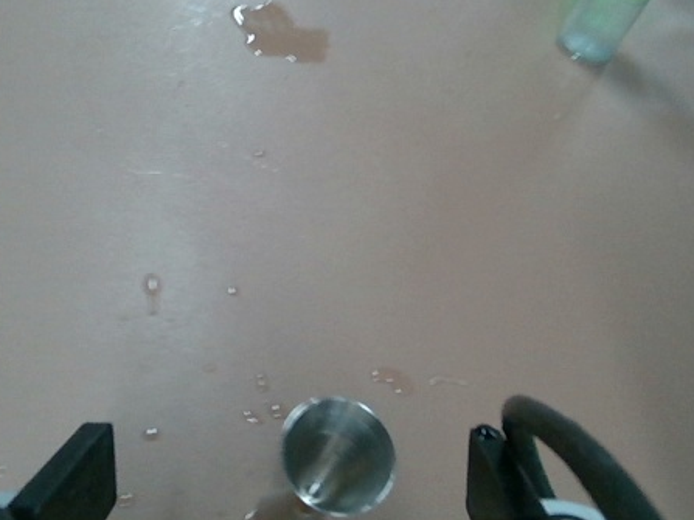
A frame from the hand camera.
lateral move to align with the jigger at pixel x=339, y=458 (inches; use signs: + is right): +0.6
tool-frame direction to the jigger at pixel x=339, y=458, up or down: down
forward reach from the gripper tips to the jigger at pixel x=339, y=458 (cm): 9.7
